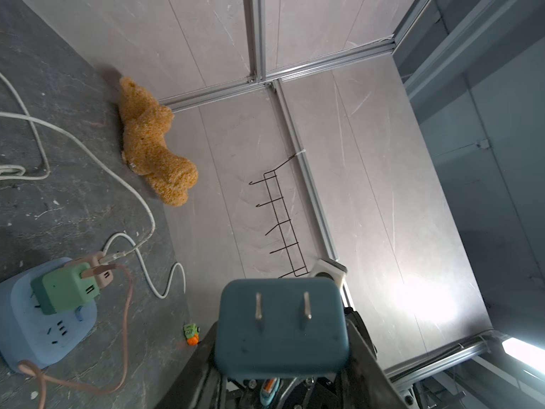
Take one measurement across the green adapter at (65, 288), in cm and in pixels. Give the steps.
Physical size ~ 4.4 cm
Edges: (57, 268), (74, 308)
Apparent size = sqrt((74 - 57)**2 + (308 - 268)**2) = 43 px
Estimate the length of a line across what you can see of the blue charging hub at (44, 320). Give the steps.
Physical size ~ 9.7 cm
Edges: (21, 273), (62, 358)
Apparent size = sqrt((62 - 21)**2 + (358 - 273)**2) = 94 px
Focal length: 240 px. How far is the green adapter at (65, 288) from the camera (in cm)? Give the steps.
Distance from the camera = focal length * physical size / apparent size = 240 * 4.4 / 43 = 24.6 cm
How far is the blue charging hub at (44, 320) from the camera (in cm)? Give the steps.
Distance from the camera = focal length * physical size / apparent size = 240 * 9.7 / 94 = 24.8 cm
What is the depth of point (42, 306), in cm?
25.4
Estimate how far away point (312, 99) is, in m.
0.86
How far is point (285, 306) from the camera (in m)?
0.08
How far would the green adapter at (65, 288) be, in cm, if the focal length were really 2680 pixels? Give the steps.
Distance from the camera = focal length * physical size / apparent size = 2680 * 4.4 / 43 = 274.2 cm
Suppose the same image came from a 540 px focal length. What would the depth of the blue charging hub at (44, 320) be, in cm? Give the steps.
Distance from the camera = focal length * physical size / apparent size = 540 * 9.7 / 94 = 55.7 cm
